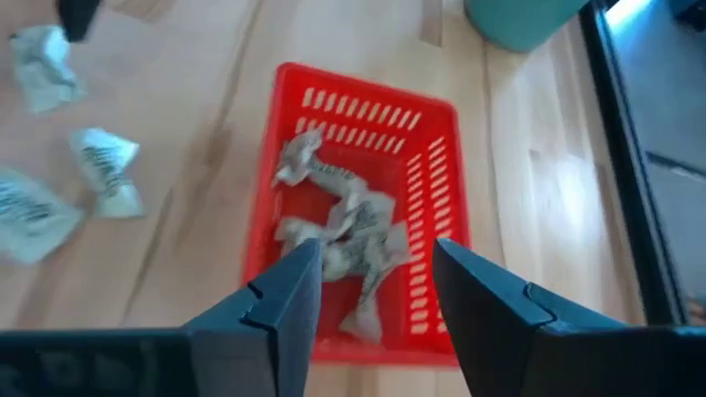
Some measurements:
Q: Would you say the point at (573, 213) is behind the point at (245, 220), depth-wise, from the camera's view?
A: yes
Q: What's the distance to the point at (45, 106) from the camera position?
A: It's 20.6cm away.
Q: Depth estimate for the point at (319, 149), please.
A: Somewhere near 24.6cm.
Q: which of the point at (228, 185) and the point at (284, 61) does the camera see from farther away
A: The point at (284, 61) lies farther out.
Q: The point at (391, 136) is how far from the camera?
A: Looks like 24.3cm.
